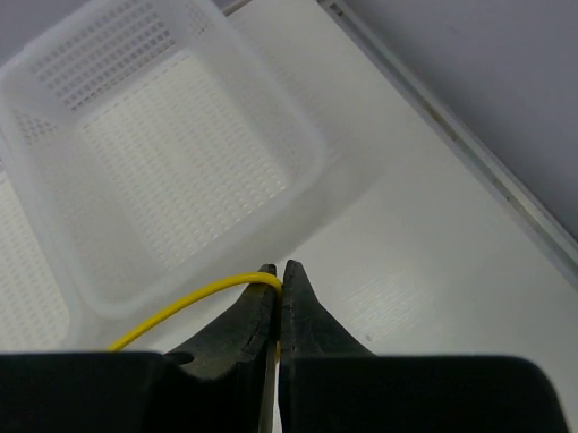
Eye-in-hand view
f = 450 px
Which is nearest the camera out of the point at (288, 17) and the point at (320, 385)?
(1) the point at (288, 17)
(2) the point at (320, 385)
2

Where along the depth axis is the point at (133, 76), counting from the camera?
(1) 67 mm
(2) 287 mm
(3) 594 mm
(4) 139 mm
3

The point at (441, 195) — depth?
(1) 484 mm
(2) 272 mm
1

